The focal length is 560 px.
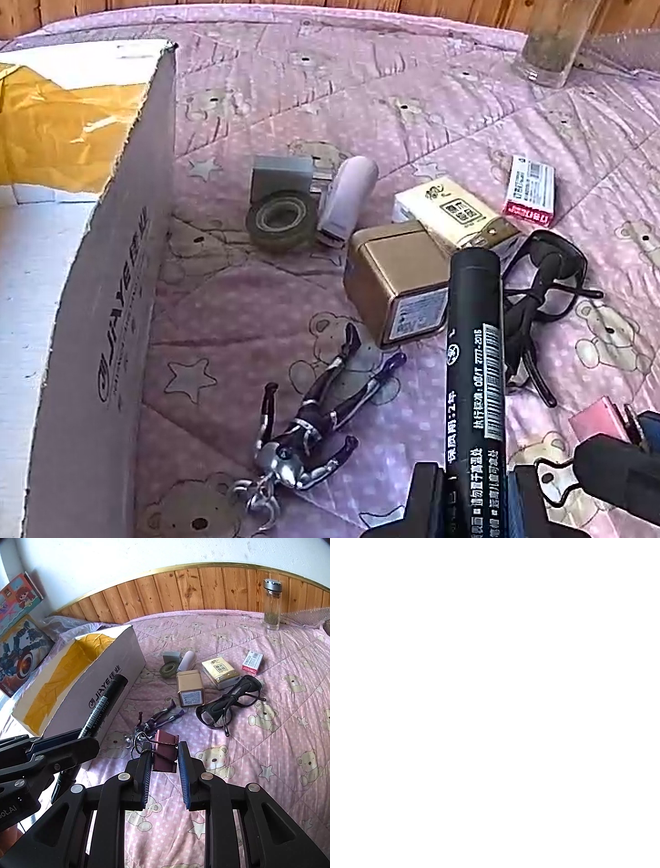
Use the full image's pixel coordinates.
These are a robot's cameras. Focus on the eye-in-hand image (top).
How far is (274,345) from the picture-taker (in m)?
0.310

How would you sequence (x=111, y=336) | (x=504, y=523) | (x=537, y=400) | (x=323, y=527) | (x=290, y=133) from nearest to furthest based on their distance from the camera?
1. (x=504, y=523)
2. (x=111, y=336)
3. (x=323, y=527)
4. (x=537, y=400)
5. (x=290, y=133)

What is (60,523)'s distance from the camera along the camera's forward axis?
0.139m

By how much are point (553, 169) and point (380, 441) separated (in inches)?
11.61

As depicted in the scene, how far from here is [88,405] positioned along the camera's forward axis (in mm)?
181

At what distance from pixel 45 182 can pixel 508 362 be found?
0.338 meters

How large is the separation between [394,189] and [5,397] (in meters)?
0.306

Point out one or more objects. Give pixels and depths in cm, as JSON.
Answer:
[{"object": "box", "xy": [108, 301], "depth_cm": 21.4}, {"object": "black marker", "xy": [473, 449], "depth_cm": 10.9}]

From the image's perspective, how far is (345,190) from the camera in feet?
1.184

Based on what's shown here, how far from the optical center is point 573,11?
55.7 cm

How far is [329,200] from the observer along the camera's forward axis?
0.367 meters

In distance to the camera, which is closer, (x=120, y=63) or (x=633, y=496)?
(x=633, y=496)

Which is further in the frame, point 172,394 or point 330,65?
point 330,65

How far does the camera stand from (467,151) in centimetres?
47.5

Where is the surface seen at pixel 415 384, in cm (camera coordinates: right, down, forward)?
(4.6, 6.3, 30.0)

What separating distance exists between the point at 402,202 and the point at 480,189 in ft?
0.319

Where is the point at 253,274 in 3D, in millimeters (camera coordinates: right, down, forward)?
(-48, 3, 348)

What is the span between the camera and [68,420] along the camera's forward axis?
0.522 ft
